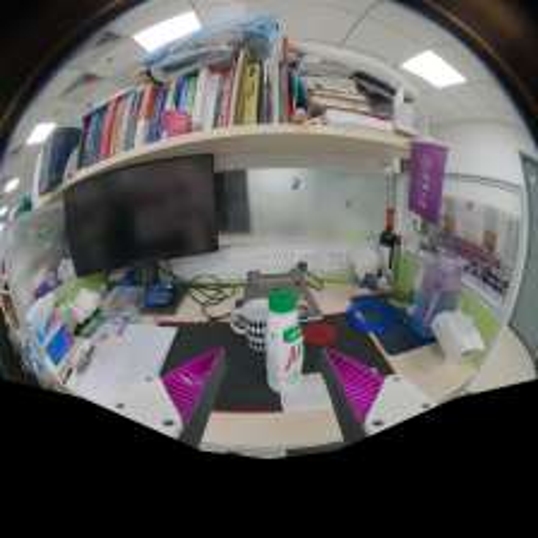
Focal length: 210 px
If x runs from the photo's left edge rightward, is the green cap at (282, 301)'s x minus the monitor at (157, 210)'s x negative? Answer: no
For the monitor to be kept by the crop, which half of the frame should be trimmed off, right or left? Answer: right
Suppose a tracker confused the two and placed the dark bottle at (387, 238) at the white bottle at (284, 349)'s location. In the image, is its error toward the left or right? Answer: left
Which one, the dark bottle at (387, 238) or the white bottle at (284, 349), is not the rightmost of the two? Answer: the white bottle
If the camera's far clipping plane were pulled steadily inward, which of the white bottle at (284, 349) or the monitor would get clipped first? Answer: the monitor
